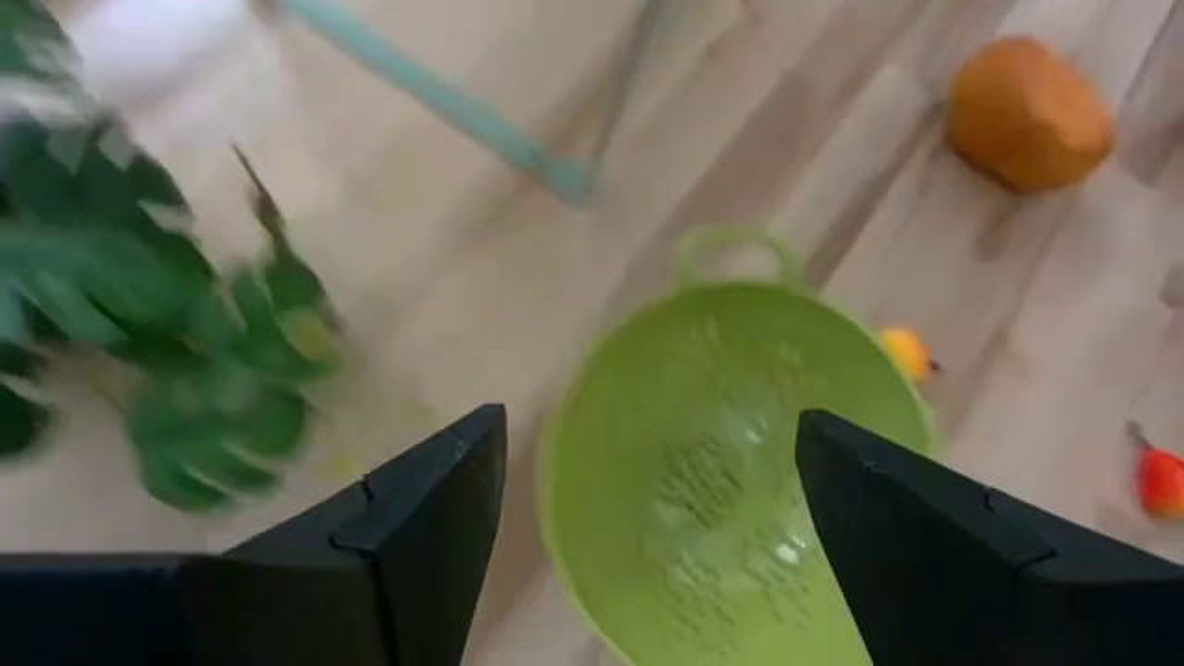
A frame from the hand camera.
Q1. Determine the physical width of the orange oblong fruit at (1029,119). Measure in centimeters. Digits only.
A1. 8.6

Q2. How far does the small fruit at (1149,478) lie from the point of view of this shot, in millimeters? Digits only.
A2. 308

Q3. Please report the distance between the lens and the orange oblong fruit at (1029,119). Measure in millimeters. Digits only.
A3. 311

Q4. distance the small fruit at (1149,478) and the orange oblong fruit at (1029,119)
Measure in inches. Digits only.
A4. 7.8

